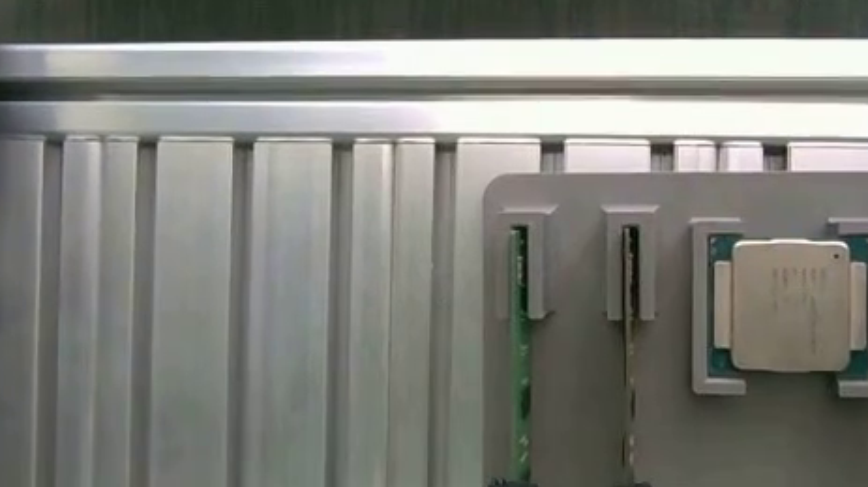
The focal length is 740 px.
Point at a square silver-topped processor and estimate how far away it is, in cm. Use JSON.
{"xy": [792, 287], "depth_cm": 24.1}
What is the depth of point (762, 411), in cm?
25.4
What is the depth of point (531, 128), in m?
0.27
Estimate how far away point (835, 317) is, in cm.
24.0
